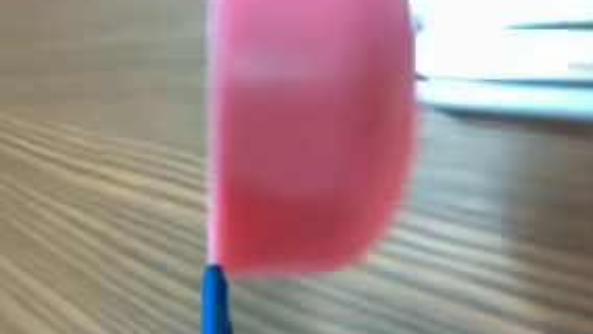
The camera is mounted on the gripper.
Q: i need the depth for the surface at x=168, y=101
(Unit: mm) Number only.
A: 307
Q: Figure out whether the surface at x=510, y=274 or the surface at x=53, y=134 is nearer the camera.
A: surface at x=510, y=274
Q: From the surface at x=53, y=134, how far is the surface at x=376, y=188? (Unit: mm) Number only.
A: 301
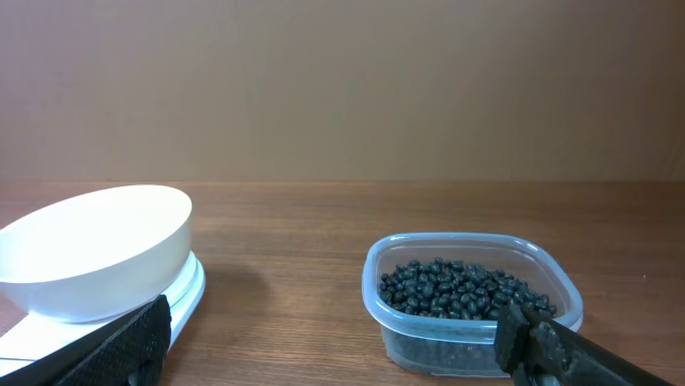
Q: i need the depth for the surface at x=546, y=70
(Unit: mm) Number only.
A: 519
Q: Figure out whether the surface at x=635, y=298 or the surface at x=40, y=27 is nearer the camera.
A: surface at x=635, y=298
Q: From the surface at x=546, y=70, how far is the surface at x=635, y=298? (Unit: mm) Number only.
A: 339
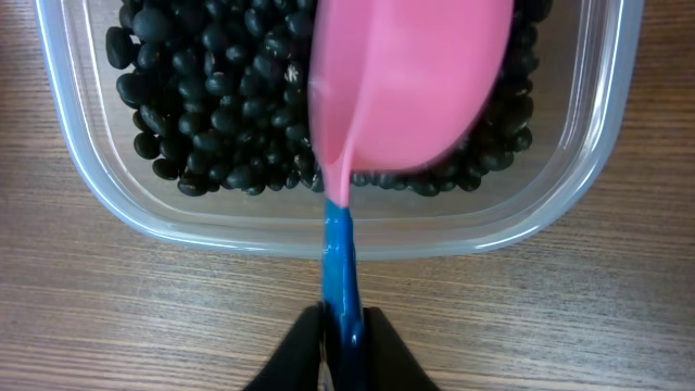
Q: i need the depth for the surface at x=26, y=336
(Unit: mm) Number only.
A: 232
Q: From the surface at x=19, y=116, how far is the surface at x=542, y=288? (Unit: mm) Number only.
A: 295
